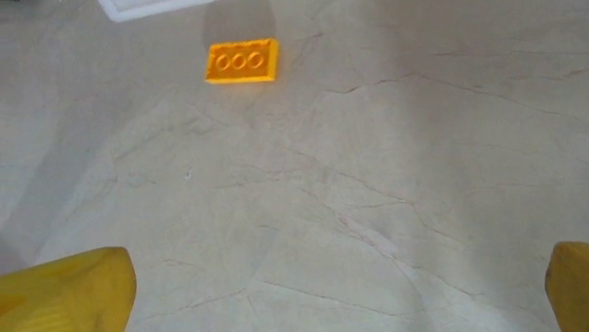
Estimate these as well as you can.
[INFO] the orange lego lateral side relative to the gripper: left
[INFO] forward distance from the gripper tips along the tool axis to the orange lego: 9.9 inches
